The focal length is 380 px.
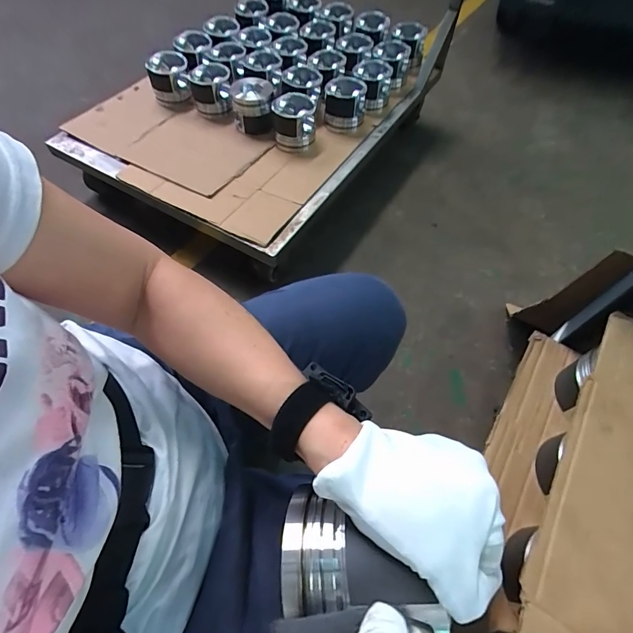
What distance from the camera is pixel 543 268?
1.09 meters

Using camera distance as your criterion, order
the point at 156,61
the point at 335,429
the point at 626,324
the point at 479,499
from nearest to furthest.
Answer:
the point at 479,499, the point at 335,429, the point at 626,324, the point at 156,61

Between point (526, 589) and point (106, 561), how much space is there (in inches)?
13.75

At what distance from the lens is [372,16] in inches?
44.59

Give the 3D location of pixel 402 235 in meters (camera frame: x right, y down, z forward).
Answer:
(0.263, -0.248, 1.159)

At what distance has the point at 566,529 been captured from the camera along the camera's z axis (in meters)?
0.37

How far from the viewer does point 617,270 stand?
1.689ft

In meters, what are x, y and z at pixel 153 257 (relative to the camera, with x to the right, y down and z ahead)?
(-0.127, -0.046, 0.294)

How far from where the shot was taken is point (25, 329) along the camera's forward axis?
0.618 feet

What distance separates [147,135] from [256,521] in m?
1.01

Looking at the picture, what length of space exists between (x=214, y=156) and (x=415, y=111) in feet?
2.46

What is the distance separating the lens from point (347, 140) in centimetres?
102.1

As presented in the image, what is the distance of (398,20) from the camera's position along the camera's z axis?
1.10 meters

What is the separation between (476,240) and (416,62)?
2.091 feet

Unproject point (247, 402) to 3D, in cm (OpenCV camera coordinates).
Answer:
(-4.8, 6.0, 26.3)

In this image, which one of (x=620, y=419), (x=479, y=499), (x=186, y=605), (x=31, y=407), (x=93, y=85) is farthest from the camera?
(x=93, y=85)

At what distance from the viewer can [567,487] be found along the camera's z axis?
0.39 meters

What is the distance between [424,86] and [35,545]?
149.2 cm

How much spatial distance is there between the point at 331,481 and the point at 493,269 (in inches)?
39.27

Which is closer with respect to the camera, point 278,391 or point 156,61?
point 278,391

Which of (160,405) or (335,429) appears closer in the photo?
(335,429)

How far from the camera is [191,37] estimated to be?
3.317ft

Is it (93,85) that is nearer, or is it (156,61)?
(156,61)
